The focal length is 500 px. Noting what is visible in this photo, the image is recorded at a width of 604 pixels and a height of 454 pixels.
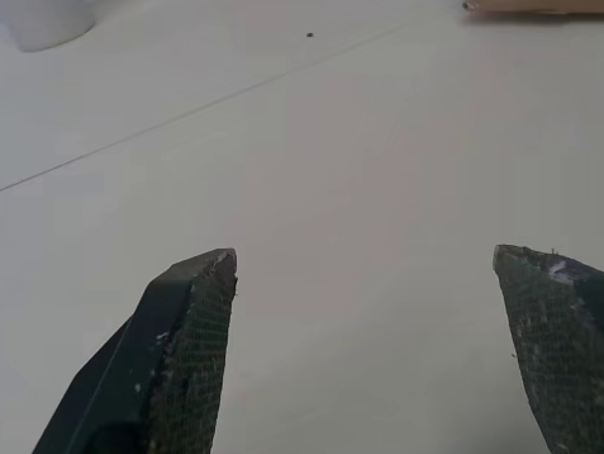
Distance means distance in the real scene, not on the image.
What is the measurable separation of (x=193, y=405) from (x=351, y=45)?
0.963ft

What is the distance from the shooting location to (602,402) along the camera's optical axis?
2.52 inches

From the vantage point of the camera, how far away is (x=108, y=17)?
0.502 m

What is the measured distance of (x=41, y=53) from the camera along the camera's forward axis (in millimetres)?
456

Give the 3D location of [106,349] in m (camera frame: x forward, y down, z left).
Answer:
(0.069, 0.017, 0.026)

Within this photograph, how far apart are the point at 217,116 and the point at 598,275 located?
0.805 feet

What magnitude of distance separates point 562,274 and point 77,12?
51.1 cm

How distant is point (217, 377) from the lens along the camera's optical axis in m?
0.086

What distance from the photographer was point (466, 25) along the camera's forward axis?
311mm

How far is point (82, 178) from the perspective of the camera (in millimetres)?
268

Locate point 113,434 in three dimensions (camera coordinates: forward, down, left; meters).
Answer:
(0.061, 0.025, 0.022)

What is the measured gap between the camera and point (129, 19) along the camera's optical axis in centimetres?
48.1

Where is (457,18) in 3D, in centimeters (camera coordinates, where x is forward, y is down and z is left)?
(32.2, -13.7, -10.2)

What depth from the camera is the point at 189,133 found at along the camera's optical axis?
11.03 inches

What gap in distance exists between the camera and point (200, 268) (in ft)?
0.290

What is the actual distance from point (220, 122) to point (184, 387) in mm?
227
